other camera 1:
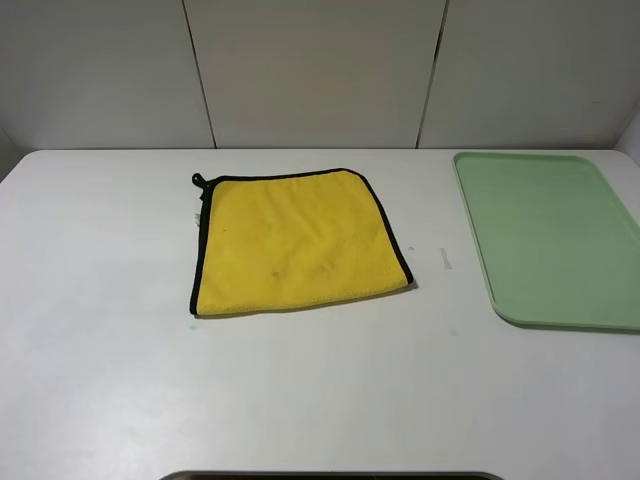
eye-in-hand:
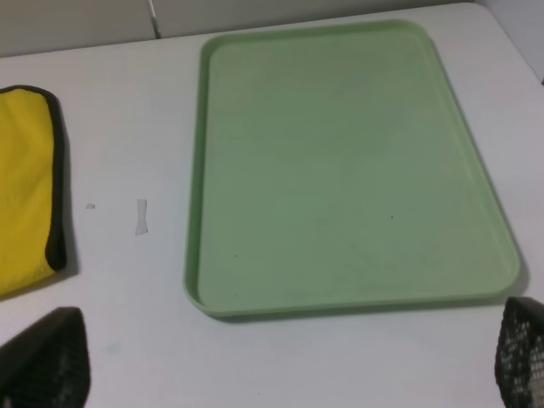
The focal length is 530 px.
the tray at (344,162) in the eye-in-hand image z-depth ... 52.3 cm
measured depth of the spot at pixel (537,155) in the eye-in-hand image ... 52.2 cm
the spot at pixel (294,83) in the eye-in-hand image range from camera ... 60.2 cm
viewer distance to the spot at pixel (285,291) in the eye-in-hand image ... 43.4 cm
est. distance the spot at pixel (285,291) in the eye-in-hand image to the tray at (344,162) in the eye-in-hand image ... 15.6 cm
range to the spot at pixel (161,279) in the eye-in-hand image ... 44.6 cm
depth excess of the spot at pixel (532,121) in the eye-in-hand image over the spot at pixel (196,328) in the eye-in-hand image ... 13.6 cm
